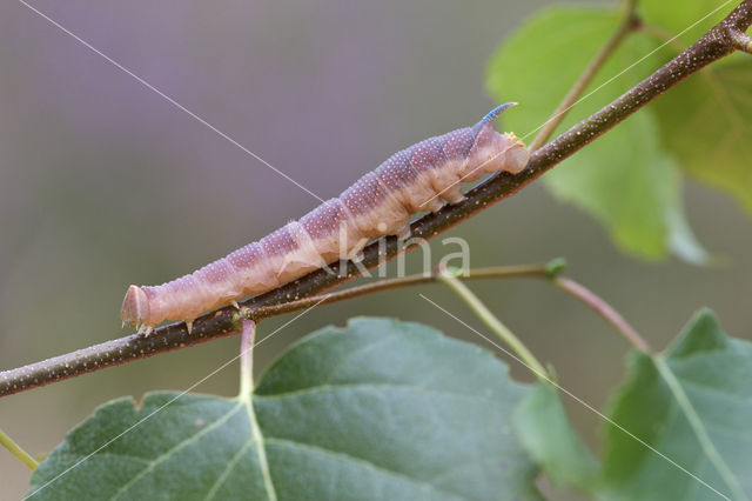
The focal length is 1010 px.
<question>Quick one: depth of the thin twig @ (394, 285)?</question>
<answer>12.7 centimeters</answer>
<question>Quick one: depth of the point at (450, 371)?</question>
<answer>11.9 centimeters</answer>
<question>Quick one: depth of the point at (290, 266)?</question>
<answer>15.2 centimeters</answer>
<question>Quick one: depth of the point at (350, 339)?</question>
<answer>12.3 centimeters</answer>
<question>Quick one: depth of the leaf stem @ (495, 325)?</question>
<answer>12.3 centimeters</answer>
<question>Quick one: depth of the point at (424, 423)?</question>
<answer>11.6 centimeters</answer>
